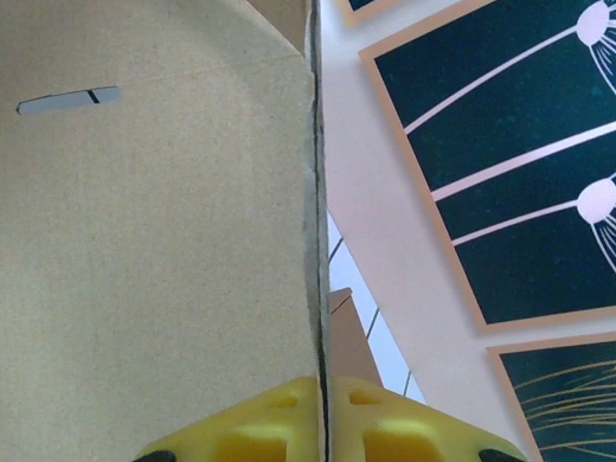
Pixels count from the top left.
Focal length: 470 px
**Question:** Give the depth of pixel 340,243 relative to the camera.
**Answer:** approx. 20.2in

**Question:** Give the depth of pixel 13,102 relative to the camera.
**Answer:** approx. 8.6in

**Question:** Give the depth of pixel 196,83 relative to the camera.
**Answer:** approx. 9.3in

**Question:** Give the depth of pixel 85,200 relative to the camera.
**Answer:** approx. 8.4in

